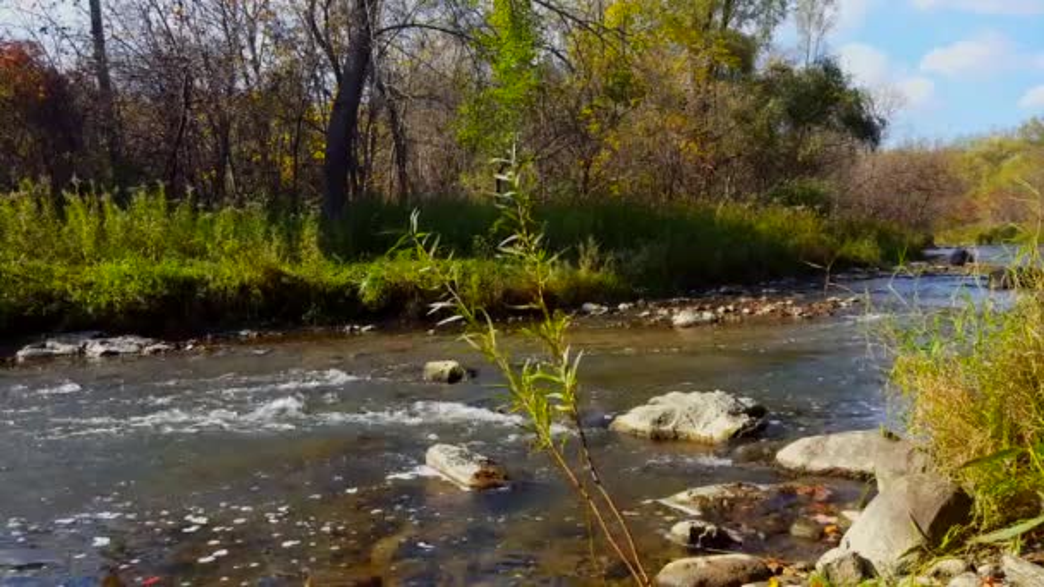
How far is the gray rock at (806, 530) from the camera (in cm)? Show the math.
Edge pixels: (790, 526), (822, 533)
Actual size ≈ 15.6 cm
Size in the image = √((822 − 790)² + (533 − 526)²) = 33 px
Focal length ≈ 1000 px
Distance from the camera = focal length × actual size / size in the image = 1000 × 15.6 / 33 = 472.7 cm
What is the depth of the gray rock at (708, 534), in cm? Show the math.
Edge pixels: (670, 527), (741, 544)
Actual size ≈ 33.6 cm
Size in the image = √((741 − 670)² + (544 − 527)²) = 73 px
Distance from the camera = focal length × actual size / size in the image = 1000 × 33.6 / 73 = 460.3 cm
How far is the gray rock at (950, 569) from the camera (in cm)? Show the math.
Edge pixels: (926, 573), (970, 565)
Actual size ≈ 15.7 cm
Size in the image = √((970 − 926)² + (573 − 565)²) = 45 px
Distance from the camera = focal length × actual size / size in the image = 1000 × 15.7 / 45 = 348.9 cm
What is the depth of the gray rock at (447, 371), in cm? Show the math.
Edge pixels: (422, 372), (467, 373)
Actual size ≈ 37.9 cm
Size in the image = √((467 − 422)² + (373 − 372)²) = 45 px
Distance from the camera = focal length × actual size / size in the image = 1000 × 37.9 / 45 = 842.2 cm
